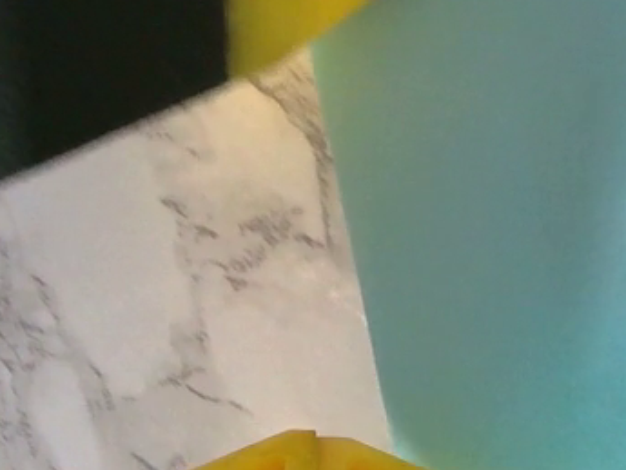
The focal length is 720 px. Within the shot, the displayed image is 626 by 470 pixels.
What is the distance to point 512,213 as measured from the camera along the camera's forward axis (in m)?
0.087

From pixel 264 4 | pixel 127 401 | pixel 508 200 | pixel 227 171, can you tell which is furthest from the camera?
pixel 127 401

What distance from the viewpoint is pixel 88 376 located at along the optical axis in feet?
0.452

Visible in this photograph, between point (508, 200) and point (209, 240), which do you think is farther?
point (209, 240)

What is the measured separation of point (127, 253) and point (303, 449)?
5.6cm

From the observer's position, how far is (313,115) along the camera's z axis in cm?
10.1

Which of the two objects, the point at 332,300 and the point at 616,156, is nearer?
the point at 616,156

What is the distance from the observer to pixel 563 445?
0.289 ft

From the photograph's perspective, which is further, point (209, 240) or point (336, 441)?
point (209, 240)

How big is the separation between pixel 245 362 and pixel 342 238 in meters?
0.028

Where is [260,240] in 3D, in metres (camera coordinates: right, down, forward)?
(-0.008, 0.001, 0.110)

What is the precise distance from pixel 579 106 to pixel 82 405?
0.107 meters

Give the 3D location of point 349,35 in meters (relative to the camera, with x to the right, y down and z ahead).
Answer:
(0.005, -0.027, 0.096)

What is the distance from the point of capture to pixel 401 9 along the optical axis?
91 millimetres

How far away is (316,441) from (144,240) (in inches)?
2.06

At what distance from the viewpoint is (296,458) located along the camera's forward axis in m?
0.083

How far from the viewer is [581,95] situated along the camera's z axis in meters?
0.081

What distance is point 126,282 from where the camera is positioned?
0.419ft

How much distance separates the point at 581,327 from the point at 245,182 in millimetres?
52

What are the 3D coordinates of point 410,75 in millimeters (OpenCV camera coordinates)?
(13, -21, 92)

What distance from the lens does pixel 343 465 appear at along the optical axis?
3.23 inches

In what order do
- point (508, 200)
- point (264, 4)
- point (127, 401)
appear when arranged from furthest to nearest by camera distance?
point (127, 401) > point (508, 200) > point (264, 4)
